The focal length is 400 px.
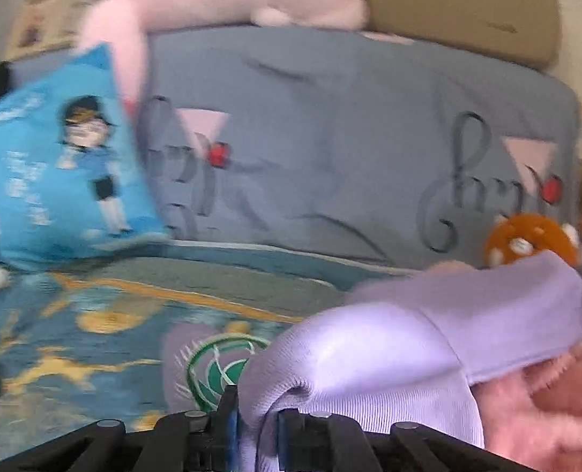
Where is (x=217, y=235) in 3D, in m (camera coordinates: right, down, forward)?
(-0.136, -0.003, 0.735)

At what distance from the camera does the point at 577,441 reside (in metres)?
0.207

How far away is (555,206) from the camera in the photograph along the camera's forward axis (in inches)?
23.08

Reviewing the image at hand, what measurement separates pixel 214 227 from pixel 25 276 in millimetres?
368

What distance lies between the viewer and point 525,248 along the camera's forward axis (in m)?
0.490

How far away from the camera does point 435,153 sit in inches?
25.11

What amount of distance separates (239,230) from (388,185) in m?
0.277

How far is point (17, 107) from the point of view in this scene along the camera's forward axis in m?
0.609

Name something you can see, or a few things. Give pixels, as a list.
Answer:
- purple sweatshirt (371, 358)

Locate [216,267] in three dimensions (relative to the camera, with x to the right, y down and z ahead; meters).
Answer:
(-0.125, 0.052, 0.666)

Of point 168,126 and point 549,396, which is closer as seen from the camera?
point 549,396

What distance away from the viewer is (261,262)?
689mm

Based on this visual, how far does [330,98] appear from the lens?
66.3 centimetres

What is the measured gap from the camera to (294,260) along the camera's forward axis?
0.682m

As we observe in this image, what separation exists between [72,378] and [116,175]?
1.327ft

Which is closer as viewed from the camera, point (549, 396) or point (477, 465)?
point (477, 465)

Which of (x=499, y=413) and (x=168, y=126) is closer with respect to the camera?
(x=499, y=413)

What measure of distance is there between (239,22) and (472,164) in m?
0.523
